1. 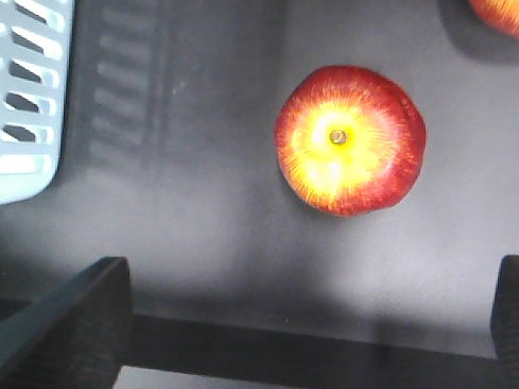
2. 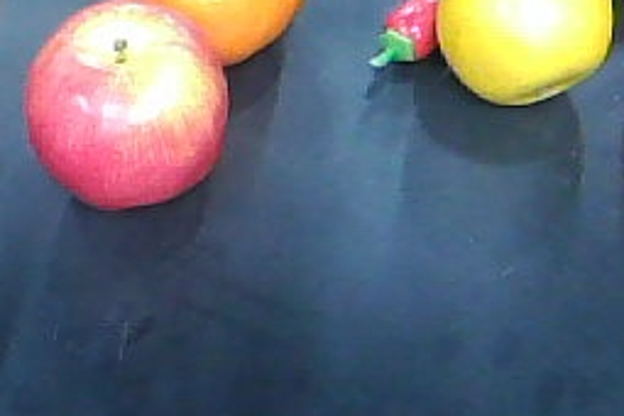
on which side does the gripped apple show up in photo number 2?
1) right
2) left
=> 2
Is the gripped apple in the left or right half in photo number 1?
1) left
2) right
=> 2
